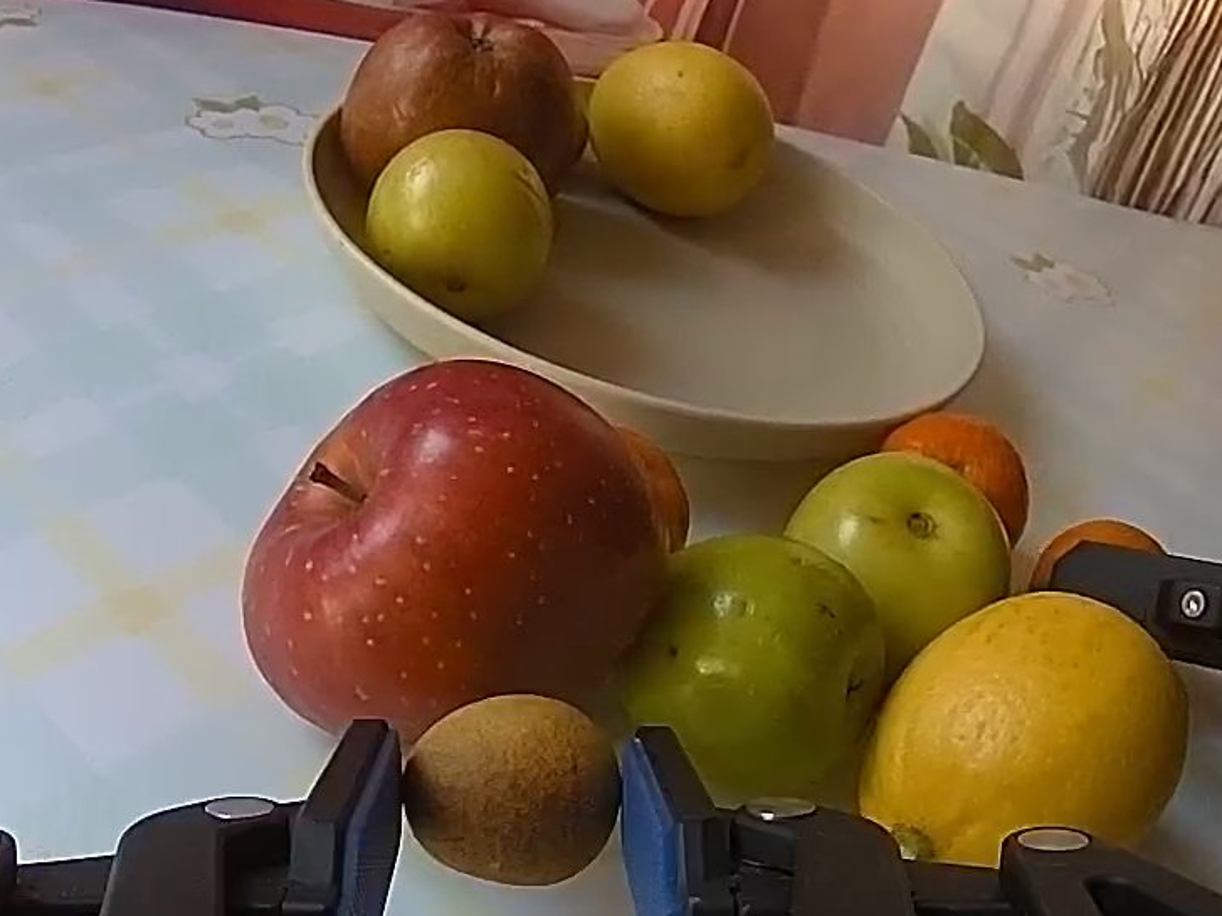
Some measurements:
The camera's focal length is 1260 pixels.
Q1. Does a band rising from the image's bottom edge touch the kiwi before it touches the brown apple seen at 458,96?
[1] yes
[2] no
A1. 1

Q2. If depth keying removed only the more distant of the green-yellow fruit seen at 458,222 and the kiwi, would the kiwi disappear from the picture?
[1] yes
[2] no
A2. 2

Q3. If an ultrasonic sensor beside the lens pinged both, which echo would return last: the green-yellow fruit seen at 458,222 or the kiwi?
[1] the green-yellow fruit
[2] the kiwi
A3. 1

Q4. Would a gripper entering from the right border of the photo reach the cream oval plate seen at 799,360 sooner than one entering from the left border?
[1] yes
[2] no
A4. 1

